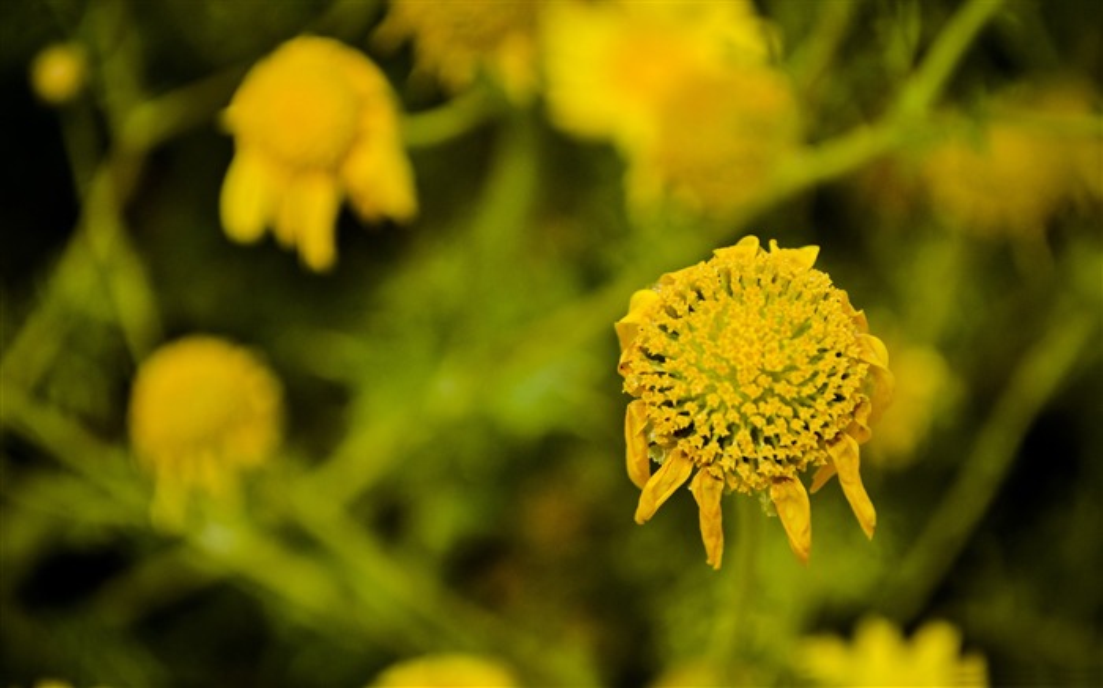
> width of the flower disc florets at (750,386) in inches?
0.7 inches
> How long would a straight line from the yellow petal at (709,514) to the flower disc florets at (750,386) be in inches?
0.4 inches
